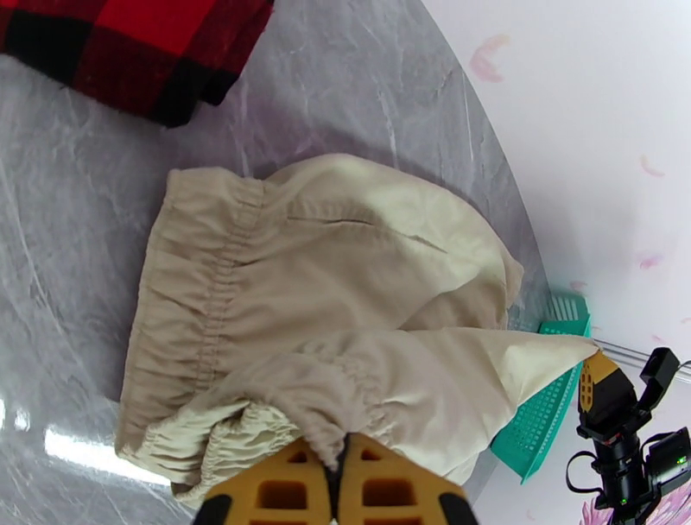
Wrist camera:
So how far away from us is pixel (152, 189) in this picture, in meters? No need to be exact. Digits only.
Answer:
0.15
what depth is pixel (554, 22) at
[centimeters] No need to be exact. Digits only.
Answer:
19
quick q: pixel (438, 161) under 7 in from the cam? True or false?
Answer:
false
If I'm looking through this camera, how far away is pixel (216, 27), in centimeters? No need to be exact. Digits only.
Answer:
11
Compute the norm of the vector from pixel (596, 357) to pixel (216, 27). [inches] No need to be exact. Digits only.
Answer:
16
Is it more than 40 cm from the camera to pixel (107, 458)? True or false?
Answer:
false
